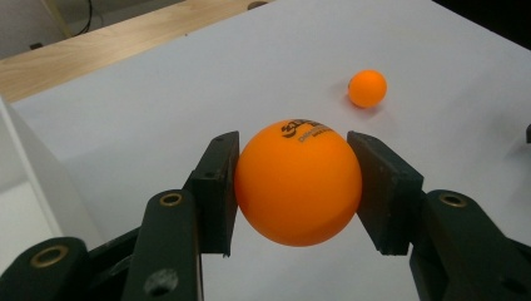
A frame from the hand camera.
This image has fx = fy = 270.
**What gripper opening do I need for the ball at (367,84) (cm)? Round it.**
4 centimetres

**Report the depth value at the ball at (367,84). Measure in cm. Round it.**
28 centimetres

